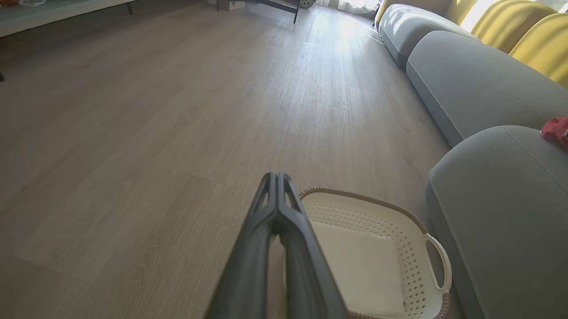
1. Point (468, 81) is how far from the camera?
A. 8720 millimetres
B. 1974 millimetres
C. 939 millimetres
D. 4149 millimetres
C
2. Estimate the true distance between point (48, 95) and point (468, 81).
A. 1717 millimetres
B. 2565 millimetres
A
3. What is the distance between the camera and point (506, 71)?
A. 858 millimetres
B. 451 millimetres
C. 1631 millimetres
A
